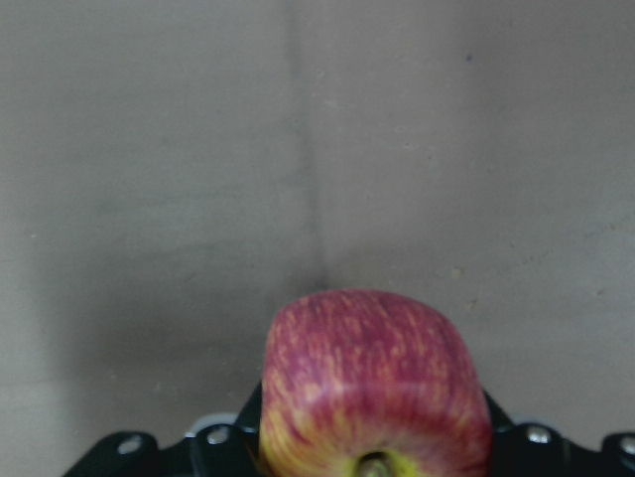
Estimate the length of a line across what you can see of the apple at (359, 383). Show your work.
Real size ≈ 5.4 cm
Edge pixels: (262, 383), (478, 383)
Size in pixels = 478 - 262 = 216 px
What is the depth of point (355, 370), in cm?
10.7
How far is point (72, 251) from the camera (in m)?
0.182
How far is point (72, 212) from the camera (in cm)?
18.0
